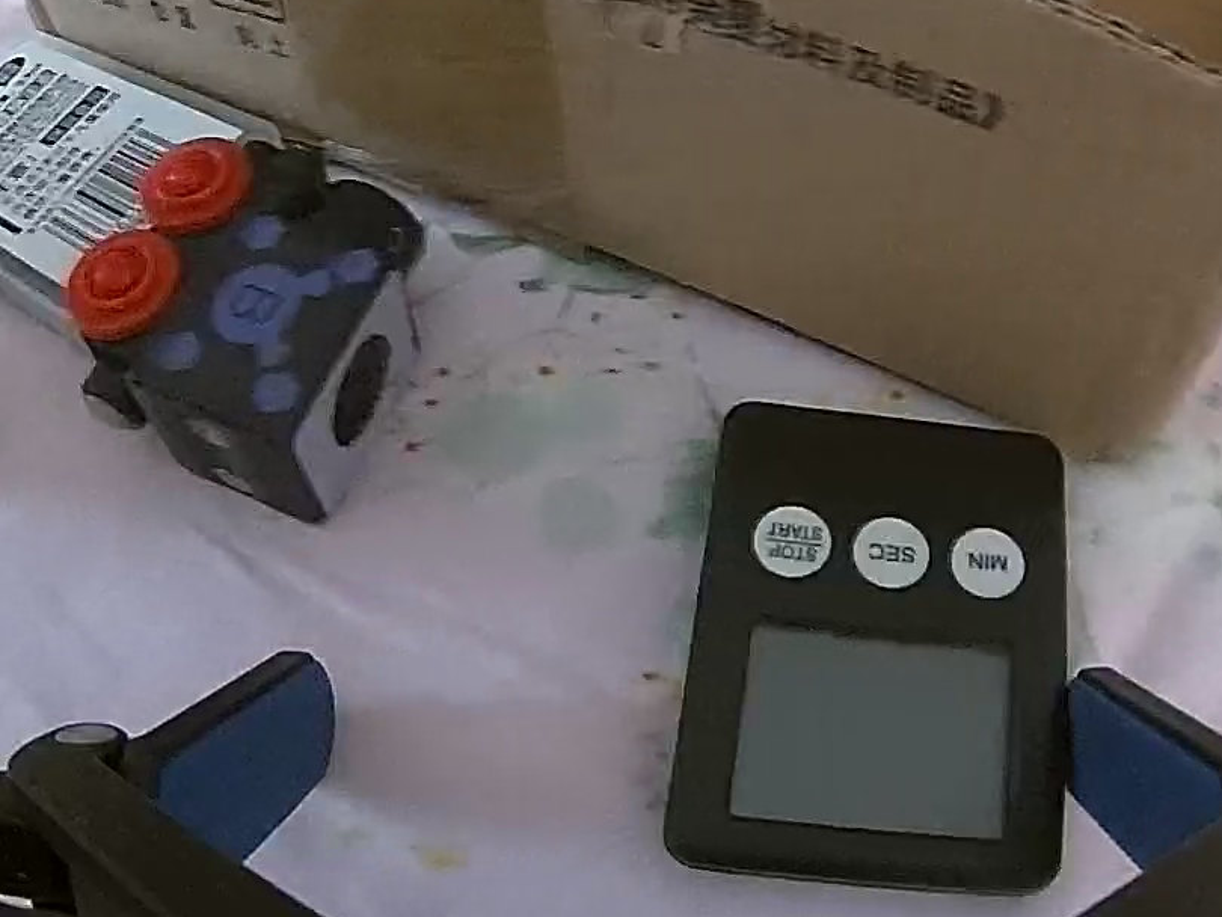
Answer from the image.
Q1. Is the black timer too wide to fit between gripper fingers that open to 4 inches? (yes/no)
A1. no

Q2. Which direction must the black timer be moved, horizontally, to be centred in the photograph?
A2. left

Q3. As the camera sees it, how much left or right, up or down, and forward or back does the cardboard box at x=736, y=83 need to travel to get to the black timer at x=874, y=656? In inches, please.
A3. 0.7 inches right, 2.9 inches down, 0.3 inches forward

